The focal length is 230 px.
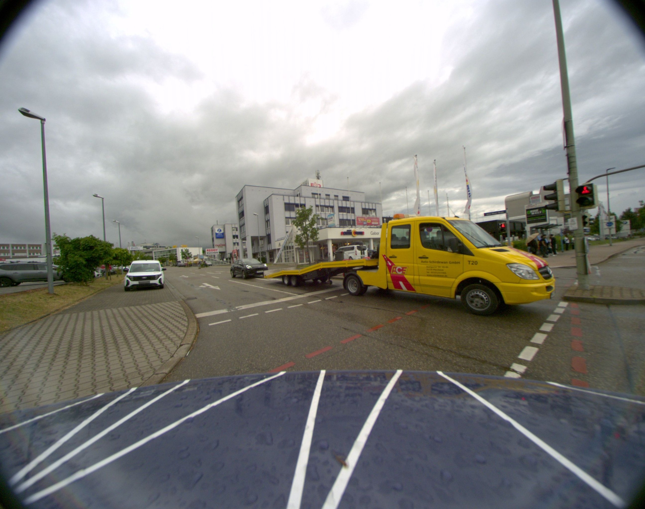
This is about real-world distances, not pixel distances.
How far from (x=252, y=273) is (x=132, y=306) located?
7.74 metres

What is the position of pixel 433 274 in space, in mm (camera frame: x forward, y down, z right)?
(5322, 413, 2582)

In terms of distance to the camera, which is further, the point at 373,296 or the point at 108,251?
the point at 108,251

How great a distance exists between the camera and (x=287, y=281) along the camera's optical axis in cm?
1113

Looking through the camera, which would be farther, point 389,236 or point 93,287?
point 93,287

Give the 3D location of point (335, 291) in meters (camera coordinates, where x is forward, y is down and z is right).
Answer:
(9.10, 1.39, 0.49)

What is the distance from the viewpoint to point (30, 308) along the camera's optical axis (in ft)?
24.4

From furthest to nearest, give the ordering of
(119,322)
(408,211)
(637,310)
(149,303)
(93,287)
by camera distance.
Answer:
(408,211), (93,287), (149,303), (119,322), (637,310)

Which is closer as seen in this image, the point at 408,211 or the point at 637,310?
the point at 637,310

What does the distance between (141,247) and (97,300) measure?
51197 mm

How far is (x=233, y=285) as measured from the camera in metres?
13.7

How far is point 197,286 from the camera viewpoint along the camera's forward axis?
14823mm

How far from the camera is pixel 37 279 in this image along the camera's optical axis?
15.8 m

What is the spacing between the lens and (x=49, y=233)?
372 inches

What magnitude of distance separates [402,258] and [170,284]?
17.9 meters

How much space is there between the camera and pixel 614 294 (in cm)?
549

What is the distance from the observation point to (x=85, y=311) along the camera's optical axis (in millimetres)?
7844

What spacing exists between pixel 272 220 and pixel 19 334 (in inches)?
1659

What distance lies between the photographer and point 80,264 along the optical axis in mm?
12439

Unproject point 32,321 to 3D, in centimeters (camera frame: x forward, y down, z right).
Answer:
(651, 185, -838)

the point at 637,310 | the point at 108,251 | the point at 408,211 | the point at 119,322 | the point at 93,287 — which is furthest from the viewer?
the point at 408,211

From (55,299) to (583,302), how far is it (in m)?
17.5

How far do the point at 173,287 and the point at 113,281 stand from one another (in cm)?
899
